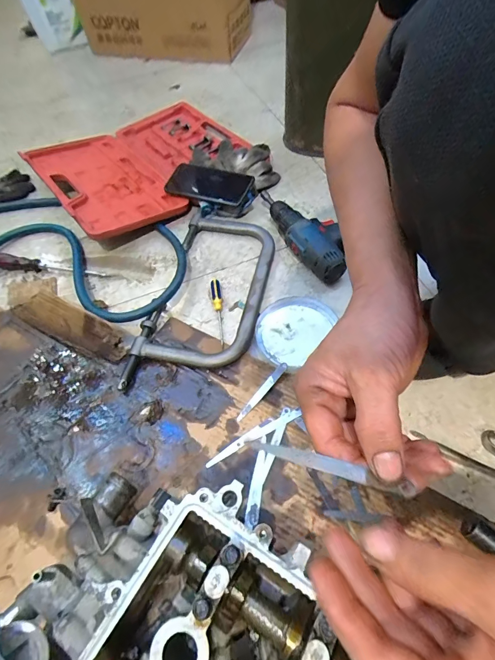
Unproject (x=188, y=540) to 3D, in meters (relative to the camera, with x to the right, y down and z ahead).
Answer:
(-0.044, 0.160, 0.270)

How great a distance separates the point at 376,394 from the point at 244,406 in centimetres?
28.8

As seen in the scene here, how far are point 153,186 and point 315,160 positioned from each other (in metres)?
0.345

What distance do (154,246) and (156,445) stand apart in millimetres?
357

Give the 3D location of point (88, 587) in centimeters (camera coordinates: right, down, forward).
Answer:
(-12.1, 19.6, 27.0)

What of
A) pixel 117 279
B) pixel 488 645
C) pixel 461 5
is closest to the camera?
pixel 488 645

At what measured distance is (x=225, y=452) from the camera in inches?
17.15

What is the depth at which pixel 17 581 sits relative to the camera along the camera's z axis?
37.8 cm

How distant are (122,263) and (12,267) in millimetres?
188

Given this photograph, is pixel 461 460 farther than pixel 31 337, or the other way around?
pixel 31 337

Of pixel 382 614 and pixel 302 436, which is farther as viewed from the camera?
pixel 302 436

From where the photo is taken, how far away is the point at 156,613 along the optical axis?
30.5 centimetres

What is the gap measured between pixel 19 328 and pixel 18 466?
21.6 cm

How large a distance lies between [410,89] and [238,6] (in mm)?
1209

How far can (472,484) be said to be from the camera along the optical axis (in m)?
0.406

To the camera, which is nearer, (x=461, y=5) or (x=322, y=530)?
(x=461, y=5)

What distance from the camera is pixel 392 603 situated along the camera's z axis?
0.573 feet

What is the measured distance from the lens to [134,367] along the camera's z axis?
49.8cm

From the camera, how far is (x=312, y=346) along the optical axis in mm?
508

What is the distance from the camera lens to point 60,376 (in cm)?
50.8

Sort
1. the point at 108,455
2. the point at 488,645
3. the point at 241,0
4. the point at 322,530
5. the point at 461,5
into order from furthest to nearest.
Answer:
the point at 241,0 > the point at 108,455 > the point at 322,530 > the point at 461,5 > the point at 488,645

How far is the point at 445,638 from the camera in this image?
0.166 metres

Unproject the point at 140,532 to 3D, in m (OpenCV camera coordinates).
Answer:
(-0.103, 0.194, 0.341)
